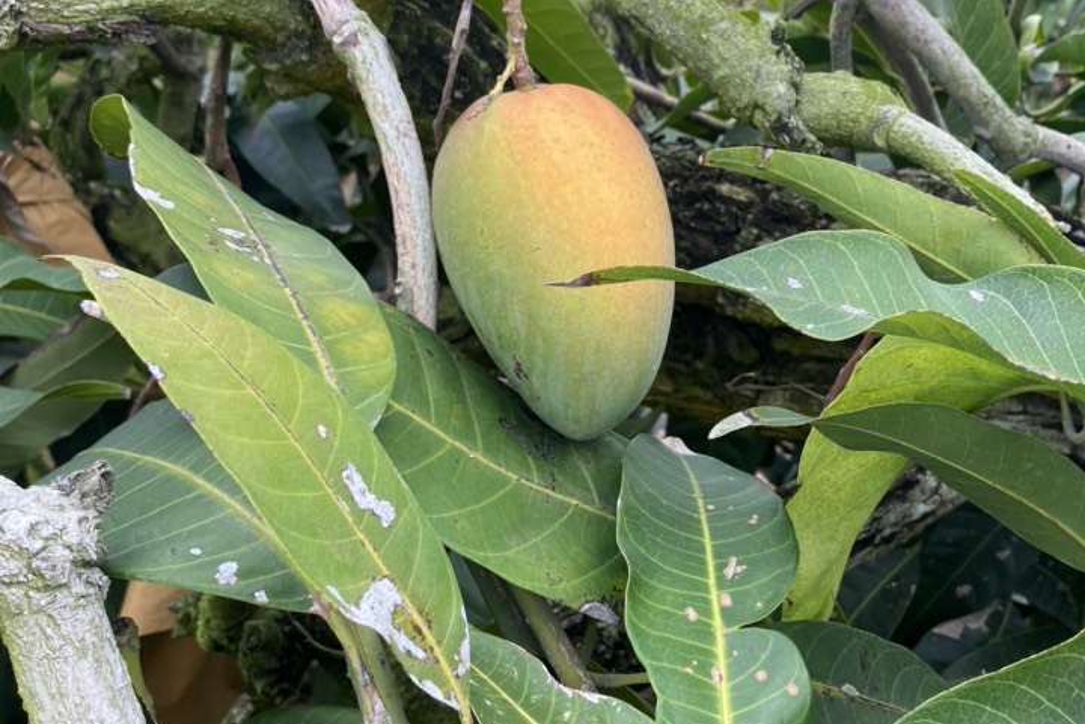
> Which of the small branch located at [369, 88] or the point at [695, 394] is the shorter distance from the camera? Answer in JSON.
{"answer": "small branch located at [369, 88]"}
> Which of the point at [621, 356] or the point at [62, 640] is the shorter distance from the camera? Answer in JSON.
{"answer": "point at [62, 640]"}
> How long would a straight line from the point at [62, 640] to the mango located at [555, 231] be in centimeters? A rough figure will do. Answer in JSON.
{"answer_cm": 20}
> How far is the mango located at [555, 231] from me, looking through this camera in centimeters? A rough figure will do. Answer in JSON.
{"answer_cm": 54}
